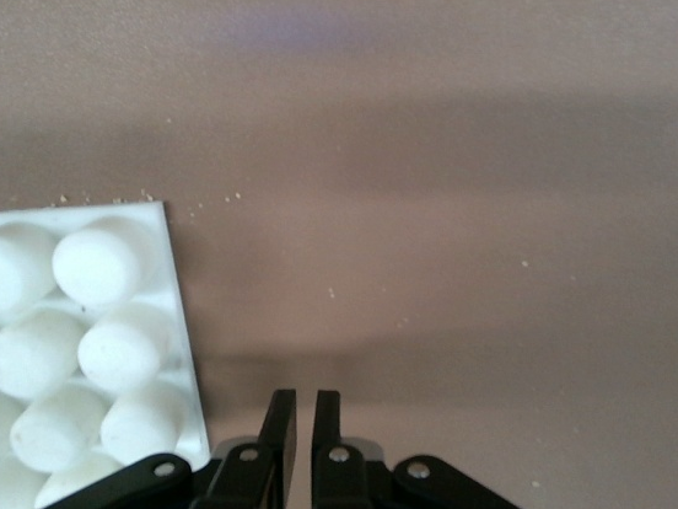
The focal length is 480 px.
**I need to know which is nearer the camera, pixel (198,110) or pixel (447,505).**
Pixel (447,505) is closest.

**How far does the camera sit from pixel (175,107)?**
Around 5.9 in.

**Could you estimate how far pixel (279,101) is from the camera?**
Pixel (279,101) sits about 5.9 in away.

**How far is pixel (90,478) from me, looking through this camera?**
About 7.1 in from the camera.

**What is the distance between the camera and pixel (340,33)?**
Pixel (340,33) sits about 5.6 in away.

